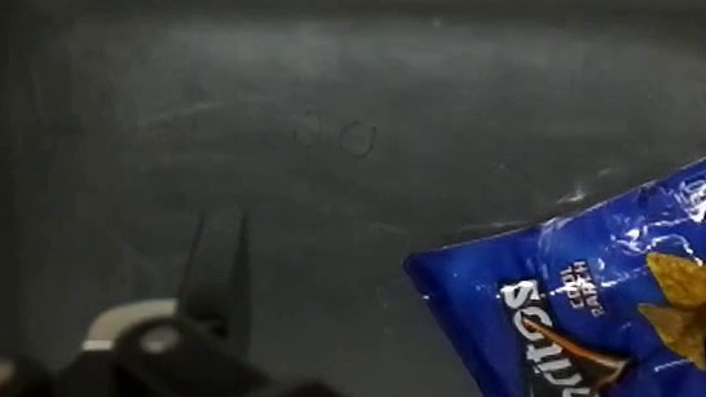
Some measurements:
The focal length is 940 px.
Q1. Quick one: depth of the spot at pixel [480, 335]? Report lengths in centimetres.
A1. about 40.8cm

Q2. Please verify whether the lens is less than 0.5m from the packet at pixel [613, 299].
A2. yep

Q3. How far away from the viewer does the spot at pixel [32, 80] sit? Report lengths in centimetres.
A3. about 43.0cm

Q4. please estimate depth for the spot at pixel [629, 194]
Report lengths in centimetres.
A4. about 38.3cm

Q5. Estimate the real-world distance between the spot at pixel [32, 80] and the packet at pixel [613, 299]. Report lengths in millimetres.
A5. about 273mm

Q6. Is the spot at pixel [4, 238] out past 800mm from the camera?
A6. nope

